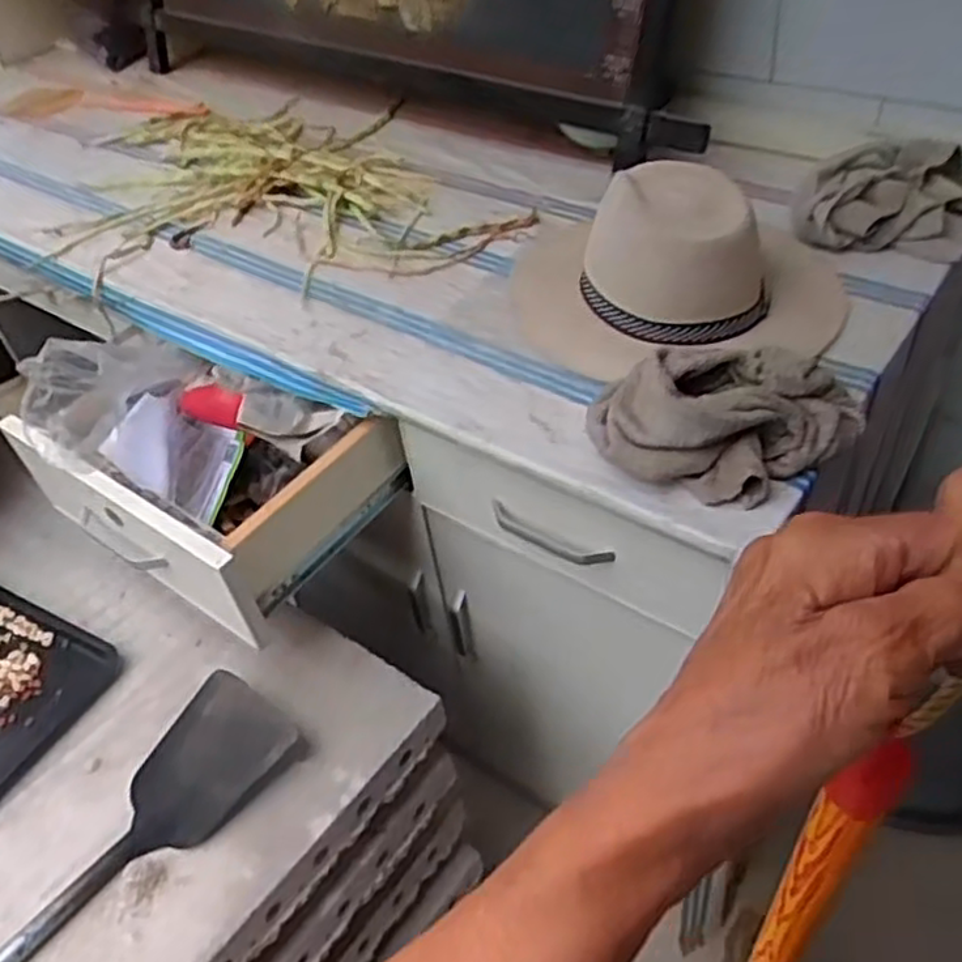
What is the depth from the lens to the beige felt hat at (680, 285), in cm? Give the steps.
Opposite edges: (514, 317), (837, 274)
Real size across the line of sight ≈ 33.6 cm
Apparent size = sqrt((837 - 514)^2 + (317 - 274)^2) = 326 px
Focal length ≈ 870 px
Distance from the camera = focal length * real size / apparent size = 870 * 33.6 / 326 = 89.7 cm
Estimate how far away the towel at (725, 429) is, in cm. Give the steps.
Opposite edges: (587, 424), (864, 424)
Real size across the line of sight ≈ 23.1 cm
Apparent size = 864 - 587 = 277 px
Distance from the camera = focal length * real size / apparent size = 870 * 23.1 / 277 = 72.6 cm
